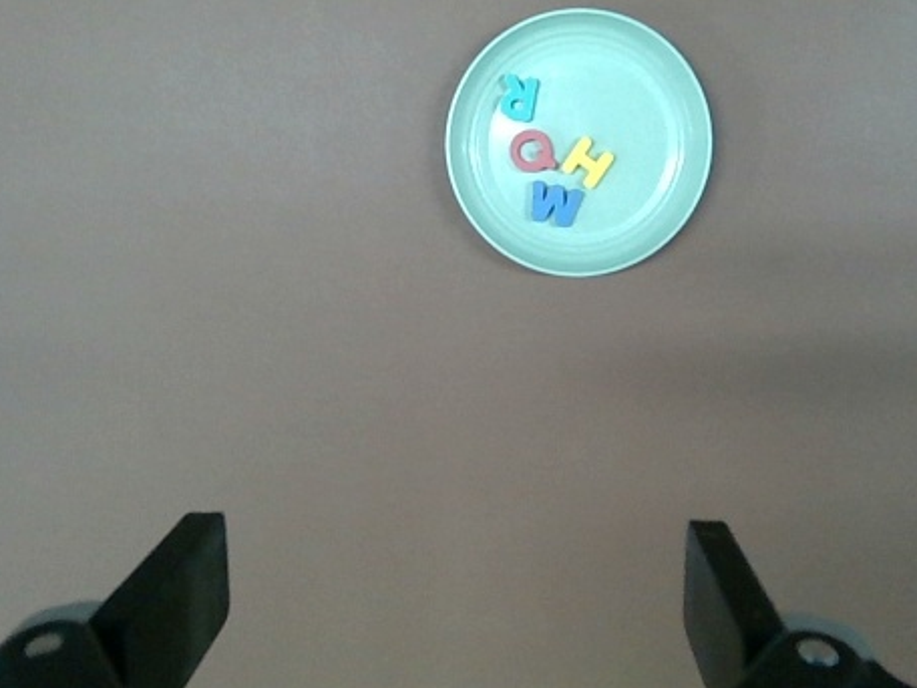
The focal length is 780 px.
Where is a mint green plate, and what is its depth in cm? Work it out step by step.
Position in the image: (652, 85)
Endpoints: (445, 142), (712, 142)
Span in the image = 712 - 445 = 267 px
True span ≈ 20.1 cm
Depth = focal length × true span / span in the image = 780 × 20.1 / 267 = 58.7 cm
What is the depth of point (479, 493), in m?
0.65
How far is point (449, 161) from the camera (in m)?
0.59
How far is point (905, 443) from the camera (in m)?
0.63
